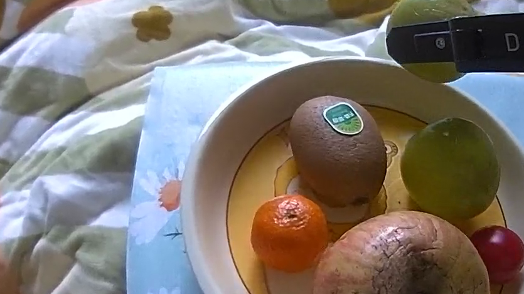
In a top-to-bottom list of what's in the photo, would the wrinkled brown apple at column 403, row 285 be placed after the kiwi at column 344, row 158?
A) no
B) yes
Answer:
B)
Suppose a robot labels objects in order along a horizontal pass, and the red cherry tomato at column 501, row 248 gets a later label than the wrinkled brown apple at column 403, row 285. Did it start at the left or right?
A) right
B) left
Answer:
B)
Would a student be correct in claiming the camera is closer to the wrinkled brown apple at column 403, row 285 than to the kiwi at column 344, row 158?
A) yes
B) no
Answer:
A)
If the arm picks up objects in order from the right of the image to the left, which does it grab first, the red cherry tomato at column 501, row 248 or the kiwi at column 344, row 158?
A) the red cherry tomato
B) the kiwi
Answer:
A)
At a constant speed, which of the wrinkled brown apple at column 403, row 285 or the kiwi at column 344, row 158 would the camera reach sooner if heading straight for it?
A) the wrinkled brown apple
B) the kiwi
Answer:
A)
Scanning the photo from top to bottom, do you reach the kiwi at column 344, row 158 after the wrinkled brown apple at column 403, row 285?
A) no
B) yes
Answer:
A)
